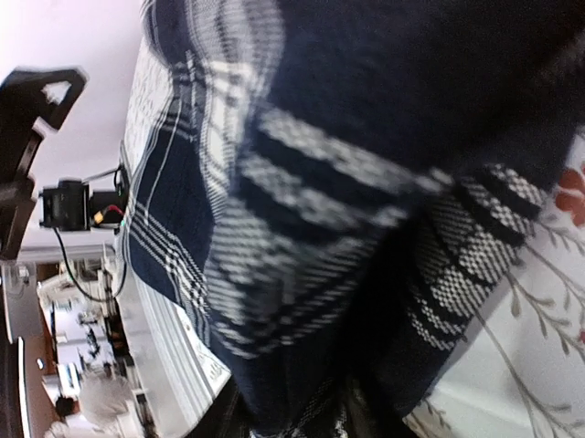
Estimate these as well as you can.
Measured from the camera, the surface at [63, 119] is 19.9 cm away.
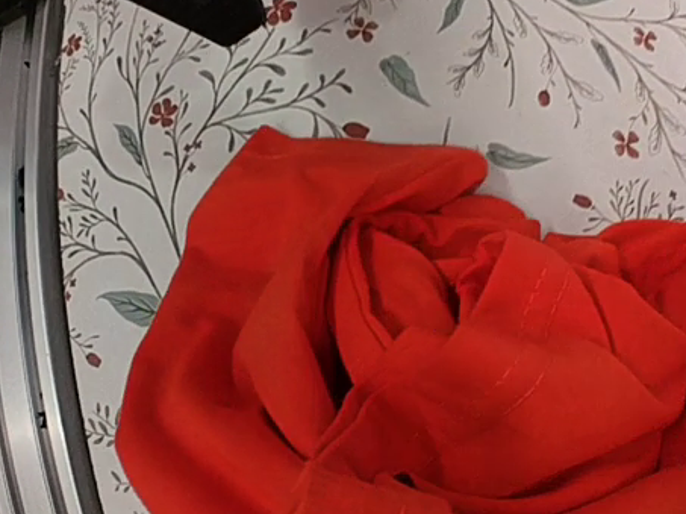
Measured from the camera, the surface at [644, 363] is 13.1 cm away.
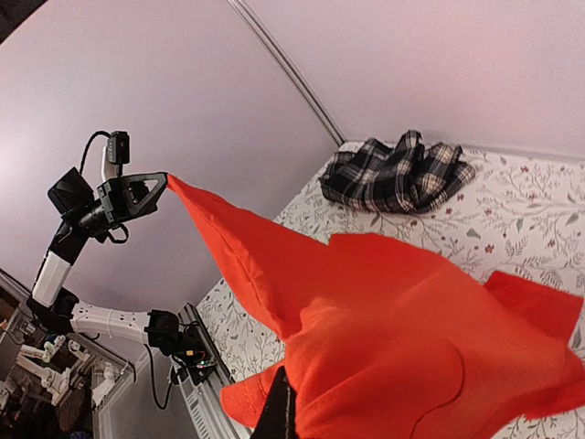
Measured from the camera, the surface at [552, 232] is 37.3 cm away.
